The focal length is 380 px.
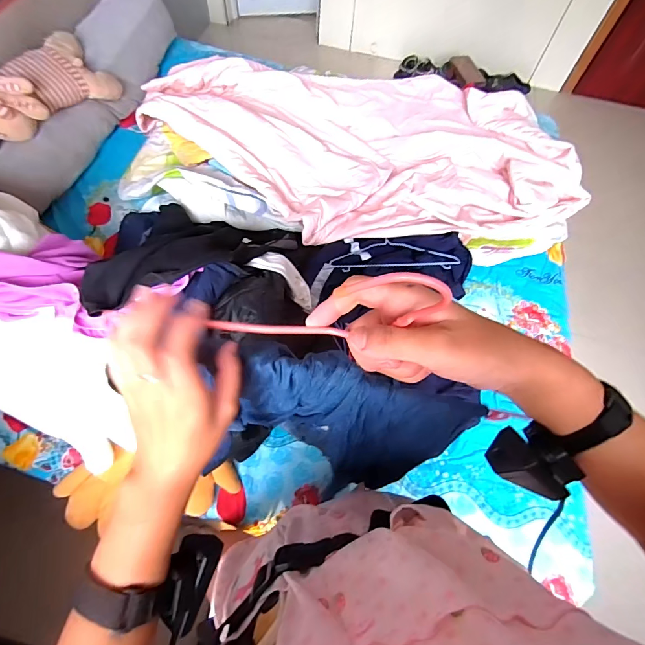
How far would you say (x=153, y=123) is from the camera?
1.423 metres

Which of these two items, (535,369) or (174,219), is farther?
(174,219)

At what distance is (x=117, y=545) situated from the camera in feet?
0.925

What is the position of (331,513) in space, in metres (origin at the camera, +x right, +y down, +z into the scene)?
(0.010, 0.222, 0.438)

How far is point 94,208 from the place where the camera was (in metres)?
1.263

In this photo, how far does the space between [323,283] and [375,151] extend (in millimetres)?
676

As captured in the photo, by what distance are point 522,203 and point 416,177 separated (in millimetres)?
353

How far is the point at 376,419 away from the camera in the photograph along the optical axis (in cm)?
39.3

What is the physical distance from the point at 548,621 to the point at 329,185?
122.9cm

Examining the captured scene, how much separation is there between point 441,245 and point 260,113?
766mm

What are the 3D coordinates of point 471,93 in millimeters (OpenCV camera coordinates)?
(556, -856, 1408)

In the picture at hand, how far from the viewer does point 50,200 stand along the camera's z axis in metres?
1.250

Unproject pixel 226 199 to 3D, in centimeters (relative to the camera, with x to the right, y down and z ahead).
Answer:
(-29.9, -38.1, 117.0)

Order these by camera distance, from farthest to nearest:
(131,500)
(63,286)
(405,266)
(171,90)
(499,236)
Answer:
(171,90) > (499,236) > (405,266) > (63,286) > (131,500)

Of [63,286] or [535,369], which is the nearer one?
[535,369]

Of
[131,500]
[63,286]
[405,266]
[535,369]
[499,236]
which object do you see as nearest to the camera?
[535,369]

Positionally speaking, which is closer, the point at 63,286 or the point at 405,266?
the point at 63,286

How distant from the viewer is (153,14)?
59.10 inches

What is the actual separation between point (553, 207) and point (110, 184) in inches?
60.02

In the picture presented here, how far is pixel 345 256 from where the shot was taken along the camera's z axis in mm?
1132

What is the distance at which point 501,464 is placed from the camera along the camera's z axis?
0.268 metres

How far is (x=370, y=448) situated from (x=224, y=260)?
0.532m

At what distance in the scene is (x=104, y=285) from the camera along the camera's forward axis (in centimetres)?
82.4
